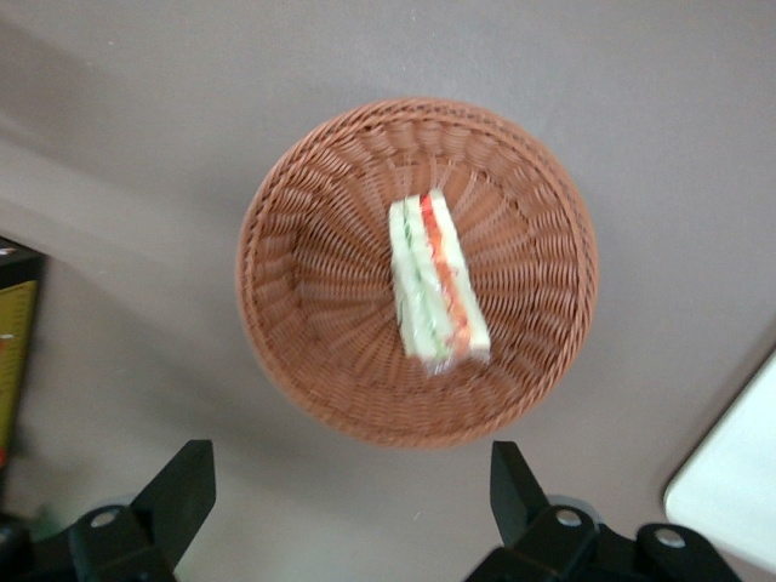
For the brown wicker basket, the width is two hundred ninety millimetres.
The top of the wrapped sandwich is one hundred thirty-one millimetres above the table.
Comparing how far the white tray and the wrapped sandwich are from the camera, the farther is the white tray.
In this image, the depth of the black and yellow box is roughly four hundred twenty-three millimetres.
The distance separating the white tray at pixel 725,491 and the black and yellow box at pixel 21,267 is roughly seven hundred ten millimetres.
